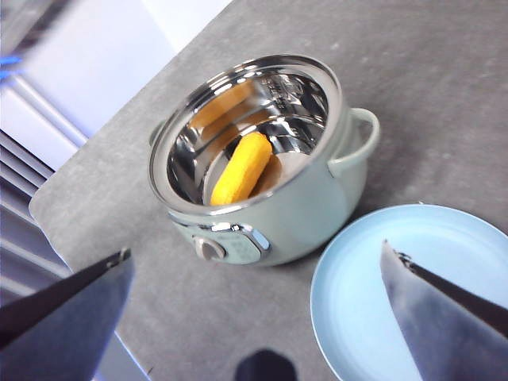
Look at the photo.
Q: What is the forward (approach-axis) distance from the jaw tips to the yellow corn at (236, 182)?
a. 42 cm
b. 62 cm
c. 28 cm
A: c.
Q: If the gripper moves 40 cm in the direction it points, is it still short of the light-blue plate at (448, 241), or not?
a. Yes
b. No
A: b.
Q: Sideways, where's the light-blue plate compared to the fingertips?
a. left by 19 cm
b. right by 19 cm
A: b.
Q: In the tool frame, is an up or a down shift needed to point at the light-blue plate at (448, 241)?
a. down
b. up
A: a.
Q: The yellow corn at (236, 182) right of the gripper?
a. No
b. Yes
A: a.
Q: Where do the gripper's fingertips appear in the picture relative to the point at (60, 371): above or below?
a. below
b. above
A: b.
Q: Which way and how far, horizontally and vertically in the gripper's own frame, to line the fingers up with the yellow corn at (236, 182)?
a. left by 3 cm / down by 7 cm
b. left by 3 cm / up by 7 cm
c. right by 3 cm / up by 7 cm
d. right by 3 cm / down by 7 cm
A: a.
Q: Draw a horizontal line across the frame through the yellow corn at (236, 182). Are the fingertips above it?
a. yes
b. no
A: b.
